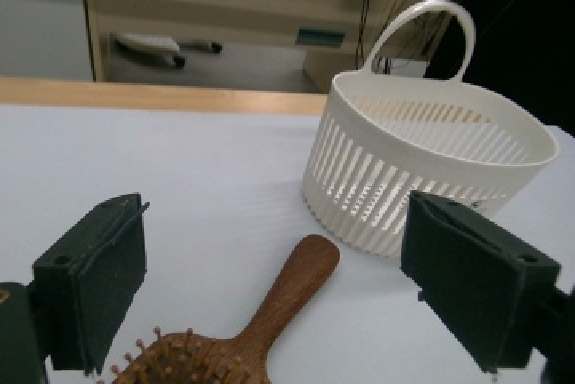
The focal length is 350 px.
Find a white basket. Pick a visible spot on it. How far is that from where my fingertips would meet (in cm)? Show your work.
Where the fingertips would meet: pixel (268, 214), depth: about 11.4 cm
White basket: pixel (433, 136), depth: about 31.4 cm
Ahead = object depth - fingertip depth = 31.4 - 11.4 = 20.0 cm
Right of the fingertips: about 16.8 cm
Down from the fingertips: about -5.8 cm
Straight-line distance = sqrt(ahead^2 + right^2 + down^2) = sqrt(20.0^2 + 16.8^2 + (-5.8)^2) = 26.8 cm
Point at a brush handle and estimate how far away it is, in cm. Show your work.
Location: (309, 266)
Opposite edges: (271, 288), (300, 308)
Apparent size = sqrt((300 - 271)^2 + (308 - 288)^2) = 35 px
Actual size: about 2.1 cm
Depth = focal length * actual size / apparent size = 350 * 2.1 / 35 = 21.0 cm
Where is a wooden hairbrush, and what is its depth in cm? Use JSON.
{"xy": [187, 357], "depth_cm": 16.2}
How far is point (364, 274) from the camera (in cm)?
25.1
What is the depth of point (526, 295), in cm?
6.2
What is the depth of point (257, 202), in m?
0.29
